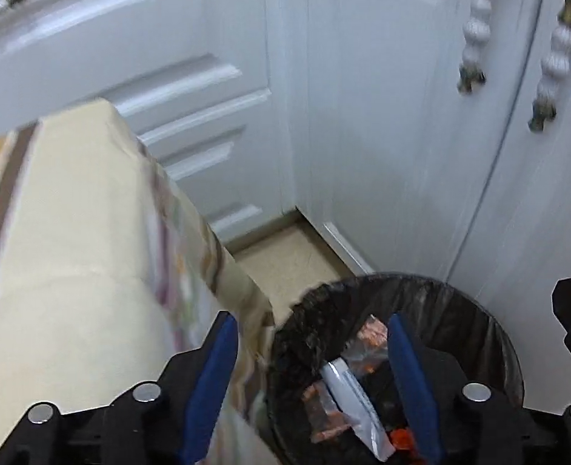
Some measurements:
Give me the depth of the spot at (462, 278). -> I'd estimate 441 millimetres.
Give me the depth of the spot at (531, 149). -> I'd estimate 276 millimetres.
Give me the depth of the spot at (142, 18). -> I'd estimate 427 millimetres.
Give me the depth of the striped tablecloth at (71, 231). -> I'd estimate 187 millimetres.
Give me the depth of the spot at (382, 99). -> I'd estimate 431 millimetres.
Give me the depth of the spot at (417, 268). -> I'd estimate 525 millimetres.
